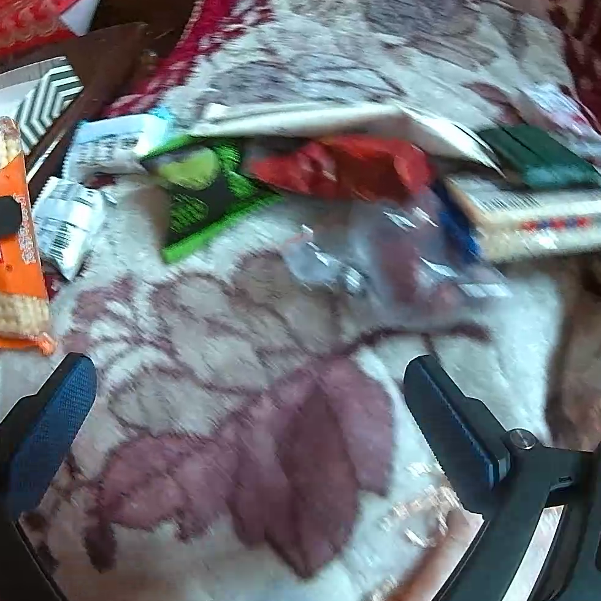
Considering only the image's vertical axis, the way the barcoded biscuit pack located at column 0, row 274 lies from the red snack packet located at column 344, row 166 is down.
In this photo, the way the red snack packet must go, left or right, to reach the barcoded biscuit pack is left.
